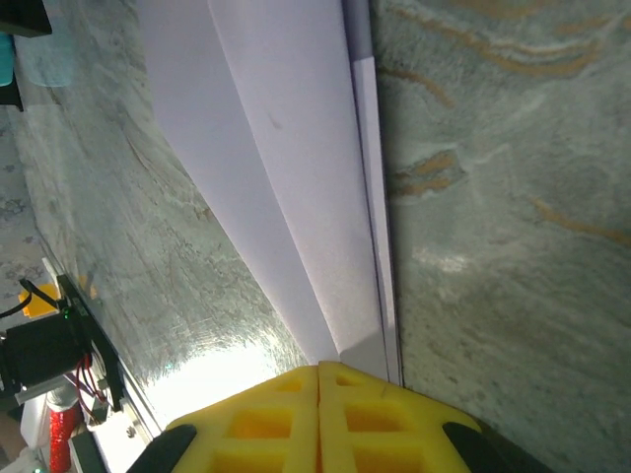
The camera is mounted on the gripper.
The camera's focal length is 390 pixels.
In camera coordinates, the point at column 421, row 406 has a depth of 69 millimetres.
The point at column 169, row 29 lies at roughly 114 millimetres from the camera.
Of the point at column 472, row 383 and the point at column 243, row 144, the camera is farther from the point at column 243, row 144.
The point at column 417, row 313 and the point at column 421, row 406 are 17 millimetres apart.
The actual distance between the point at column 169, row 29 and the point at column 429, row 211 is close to 100 millimetres.
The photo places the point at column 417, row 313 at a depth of 70 millimetres.
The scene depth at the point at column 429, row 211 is 63 millimetres.
